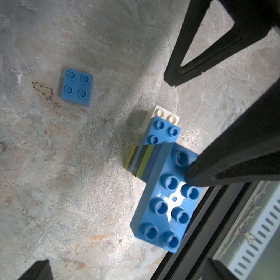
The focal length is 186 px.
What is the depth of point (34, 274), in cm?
8.2
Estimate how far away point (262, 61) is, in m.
0.27
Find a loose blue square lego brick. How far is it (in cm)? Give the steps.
Pixel: (77, 87)
Opposite edges: (62, 84), (91, 90)
Apparent size = sqrt((91 - 62)**2 + (90 - 84)**2) = 30 px
Actual size ~ 3.3 cm
Distance = focal length * actual size / apparent size = 186 * 3.3 / 30 = 20.5 cm
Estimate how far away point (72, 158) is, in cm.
24.1
